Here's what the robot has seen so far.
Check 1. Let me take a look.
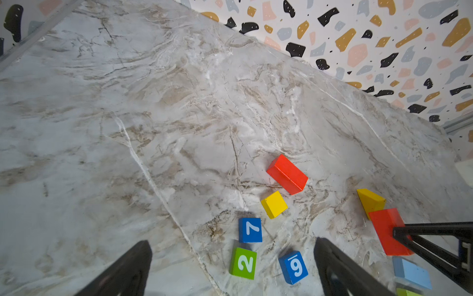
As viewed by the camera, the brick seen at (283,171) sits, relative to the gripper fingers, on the right.
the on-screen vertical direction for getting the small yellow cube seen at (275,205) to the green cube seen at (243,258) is down
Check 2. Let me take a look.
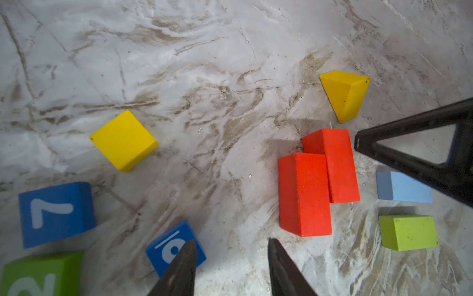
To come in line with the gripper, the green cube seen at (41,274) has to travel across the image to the right.
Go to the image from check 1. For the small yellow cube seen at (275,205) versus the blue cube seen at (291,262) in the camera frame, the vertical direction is up.
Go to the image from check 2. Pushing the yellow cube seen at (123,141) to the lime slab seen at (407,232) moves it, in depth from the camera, farther
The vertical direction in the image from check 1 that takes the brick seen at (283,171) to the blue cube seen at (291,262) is down.
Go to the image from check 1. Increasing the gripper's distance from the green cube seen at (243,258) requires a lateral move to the left.
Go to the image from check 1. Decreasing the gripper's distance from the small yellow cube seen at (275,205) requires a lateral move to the right.
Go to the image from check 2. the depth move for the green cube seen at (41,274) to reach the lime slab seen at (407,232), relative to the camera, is farther
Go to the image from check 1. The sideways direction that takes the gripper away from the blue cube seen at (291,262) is left.
